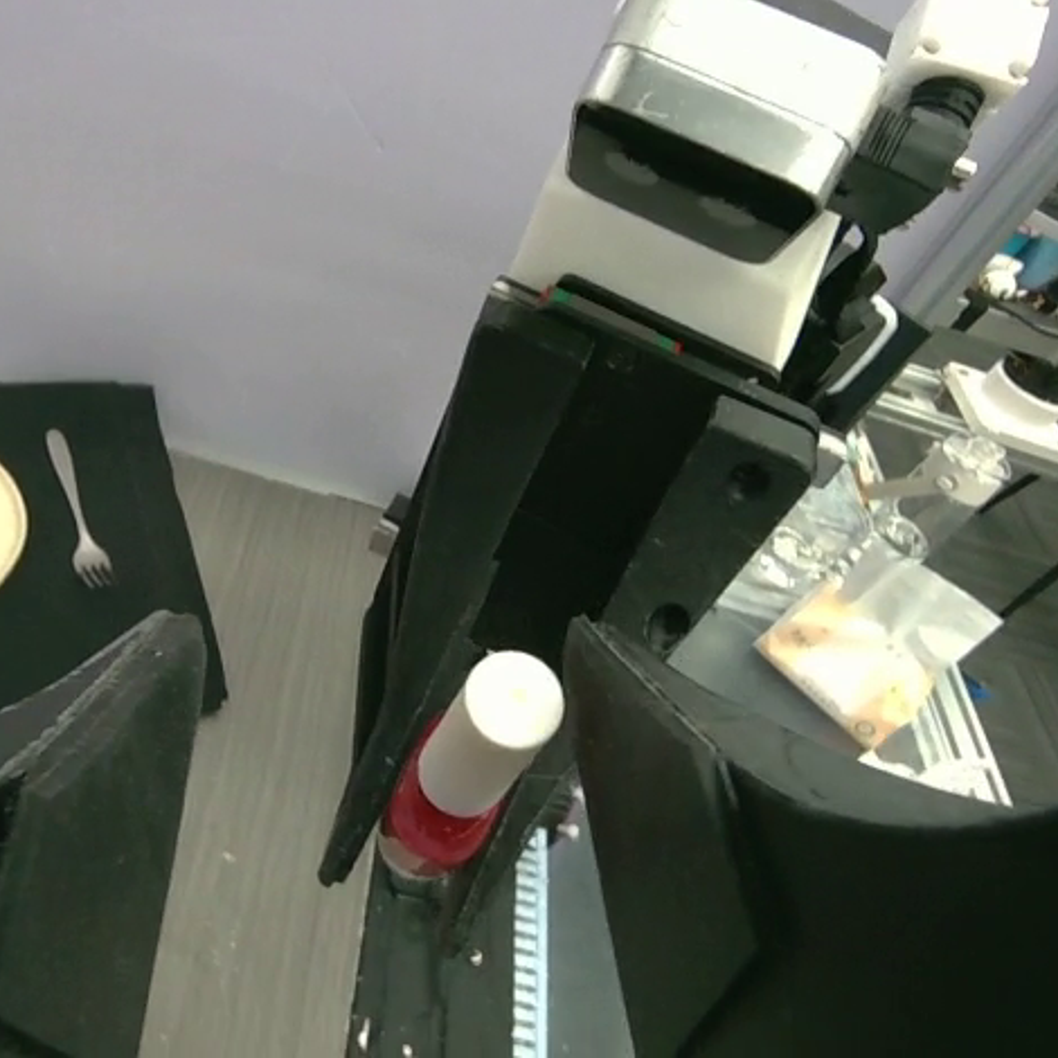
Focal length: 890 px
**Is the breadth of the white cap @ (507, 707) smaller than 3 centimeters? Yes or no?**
Yes.

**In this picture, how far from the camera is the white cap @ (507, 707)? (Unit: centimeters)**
It's about 12.5 centimeters away.

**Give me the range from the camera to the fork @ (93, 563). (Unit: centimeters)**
69.3 centimeters.

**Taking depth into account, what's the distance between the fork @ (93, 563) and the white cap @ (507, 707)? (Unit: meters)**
Roughly 0.624 meters.

